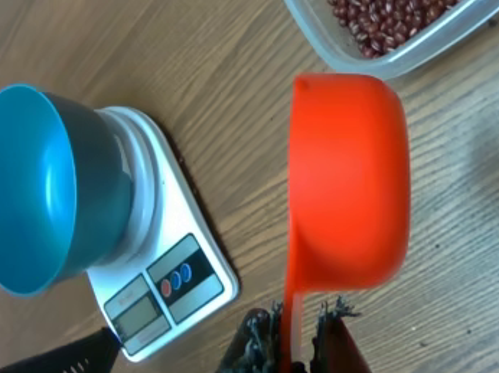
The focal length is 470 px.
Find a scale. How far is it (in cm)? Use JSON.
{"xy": [163, 281], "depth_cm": 39.6}
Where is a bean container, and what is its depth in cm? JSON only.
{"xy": [323, 29], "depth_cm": 26.6}
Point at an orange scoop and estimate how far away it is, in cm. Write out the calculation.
Pixel: (349, 144)
Edge pixels: (289, 238), (407, 243)
Apparent size = √((407 − 289)² + (243 − 238)²) = 118 px
True size ≈ 2.5 cm
Distance = focal length × true size ÷ apparent size = 470 × 2.5 ÷ 118 = 10.0 cm
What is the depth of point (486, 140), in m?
0.280
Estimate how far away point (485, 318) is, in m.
0.280
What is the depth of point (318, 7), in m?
0.279
